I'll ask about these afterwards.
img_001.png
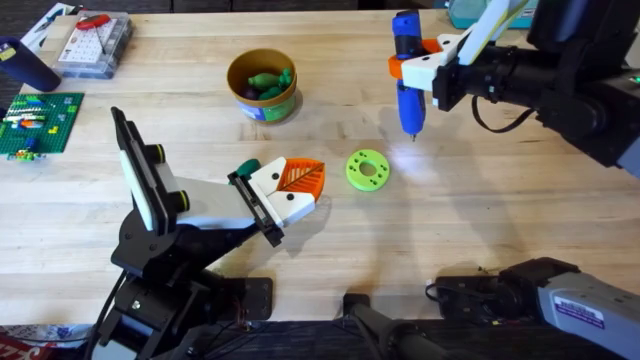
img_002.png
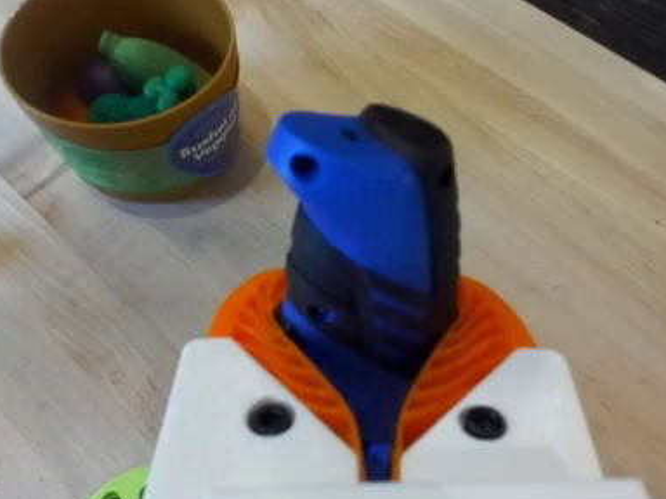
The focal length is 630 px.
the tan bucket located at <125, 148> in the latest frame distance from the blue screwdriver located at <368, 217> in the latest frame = 27 cm
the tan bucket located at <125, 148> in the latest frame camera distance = 37 cm
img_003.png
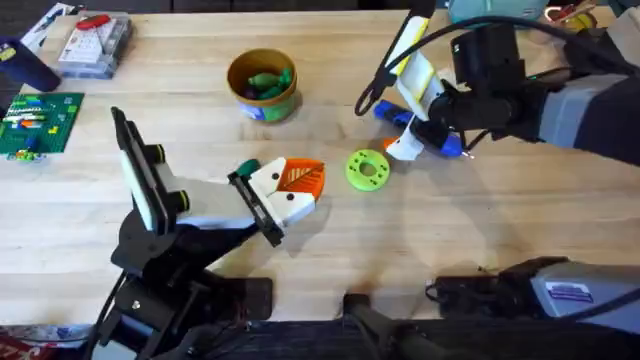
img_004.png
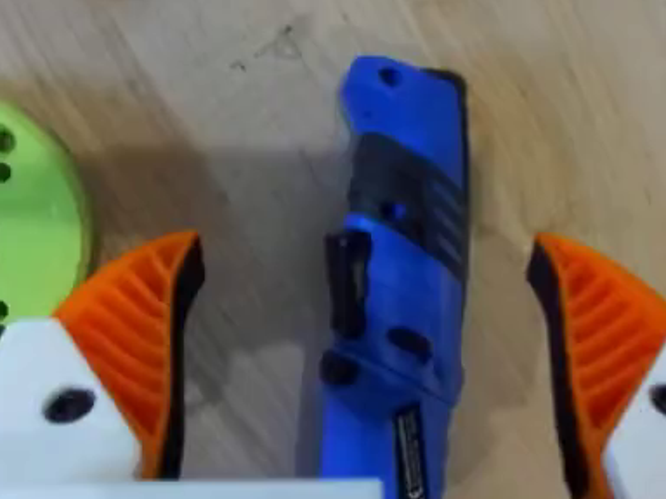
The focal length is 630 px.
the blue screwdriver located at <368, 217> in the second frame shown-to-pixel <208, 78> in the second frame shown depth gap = 30 cm
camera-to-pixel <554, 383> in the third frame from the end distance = 13 cm
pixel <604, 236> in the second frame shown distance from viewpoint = 44 cm
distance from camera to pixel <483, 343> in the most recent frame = 26 cm
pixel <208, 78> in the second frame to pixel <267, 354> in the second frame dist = 34 cm
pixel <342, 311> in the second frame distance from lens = 15 cm
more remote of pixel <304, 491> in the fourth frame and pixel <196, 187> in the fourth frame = Pixel <196, 187> in the fourth frame
